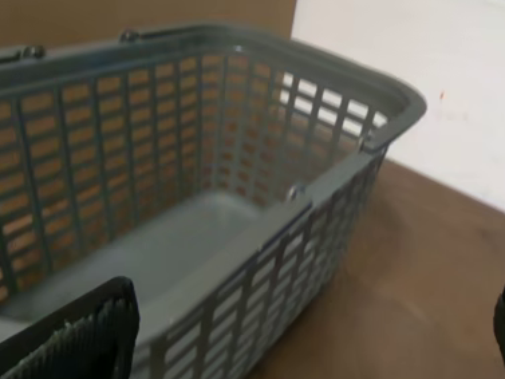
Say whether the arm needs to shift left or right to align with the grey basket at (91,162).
The answer is left.
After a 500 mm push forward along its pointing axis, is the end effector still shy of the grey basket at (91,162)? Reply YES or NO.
NO
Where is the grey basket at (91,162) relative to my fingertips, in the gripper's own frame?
Go 232 mm left, 140 mm down and 328 mm forward.
